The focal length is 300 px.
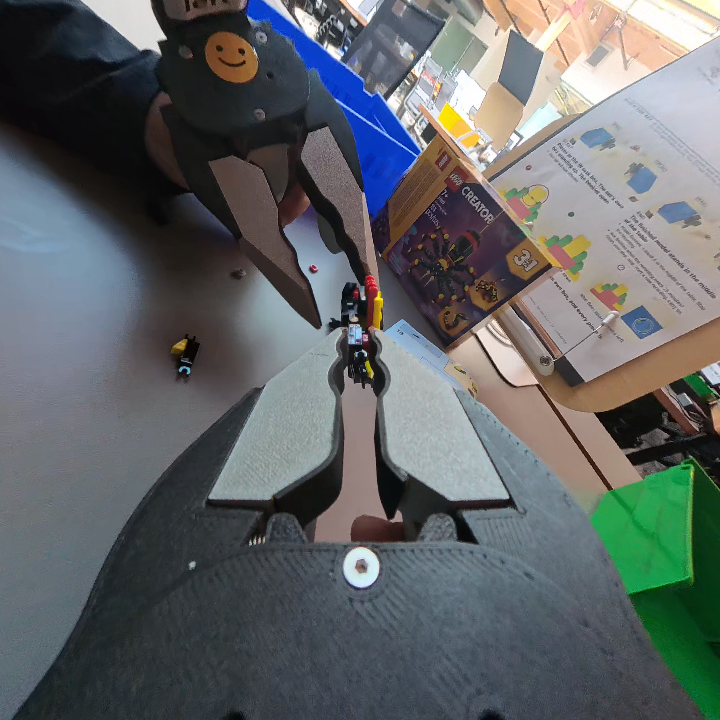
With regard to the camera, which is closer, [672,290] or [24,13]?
[24,13]

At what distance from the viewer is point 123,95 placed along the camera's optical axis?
7.62 inches

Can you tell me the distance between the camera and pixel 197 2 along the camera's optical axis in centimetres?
14.1

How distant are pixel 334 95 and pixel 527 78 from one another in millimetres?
1801

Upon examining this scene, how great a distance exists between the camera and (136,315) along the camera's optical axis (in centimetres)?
18.0

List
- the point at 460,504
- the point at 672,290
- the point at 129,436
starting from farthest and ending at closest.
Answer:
the point at 672,290, the point at 129,436, the point at 460,504

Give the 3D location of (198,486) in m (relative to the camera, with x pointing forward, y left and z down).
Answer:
(0.066, 0.035, 0.028)

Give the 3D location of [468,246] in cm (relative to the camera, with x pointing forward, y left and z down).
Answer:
(33.3, -12.0, -12.5)

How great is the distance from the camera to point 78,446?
0.13 meters

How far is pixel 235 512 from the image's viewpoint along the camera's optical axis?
0.06 m

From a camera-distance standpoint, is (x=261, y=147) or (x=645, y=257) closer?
(x=261, y=147)

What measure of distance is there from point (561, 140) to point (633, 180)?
10.1 cm

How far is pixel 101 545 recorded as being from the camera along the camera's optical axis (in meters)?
0.12

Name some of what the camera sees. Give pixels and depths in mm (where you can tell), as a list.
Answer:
- blue bin (350, 97)
- tilted instruction board (623, 195): 354 mm
- purple lego box (459, 249): 340 mm

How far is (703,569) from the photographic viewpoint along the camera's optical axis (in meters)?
0.35

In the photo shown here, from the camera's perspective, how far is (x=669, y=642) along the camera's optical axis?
0.30 metres

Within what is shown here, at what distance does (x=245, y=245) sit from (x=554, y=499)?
0.17 meters
